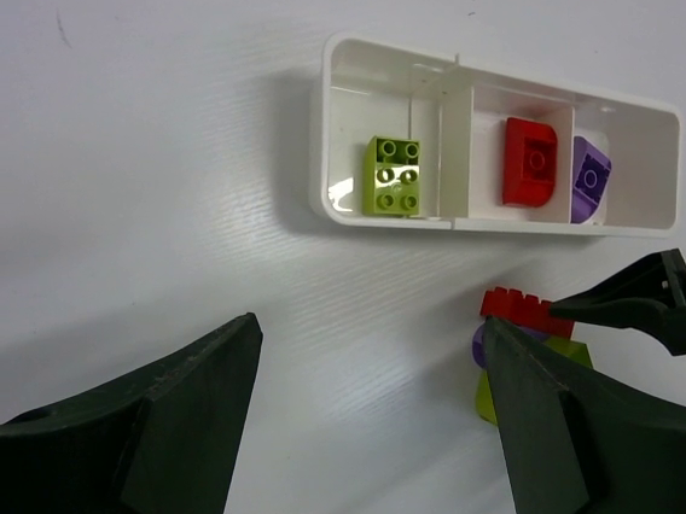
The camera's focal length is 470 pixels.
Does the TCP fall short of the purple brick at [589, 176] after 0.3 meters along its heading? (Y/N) N
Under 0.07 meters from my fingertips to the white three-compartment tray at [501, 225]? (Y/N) N
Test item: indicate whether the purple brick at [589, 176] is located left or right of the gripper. right
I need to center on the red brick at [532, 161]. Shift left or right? right
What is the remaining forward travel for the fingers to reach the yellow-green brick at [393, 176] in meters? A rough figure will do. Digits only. 0.15
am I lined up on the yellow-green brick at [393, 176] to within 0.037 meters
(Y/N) N
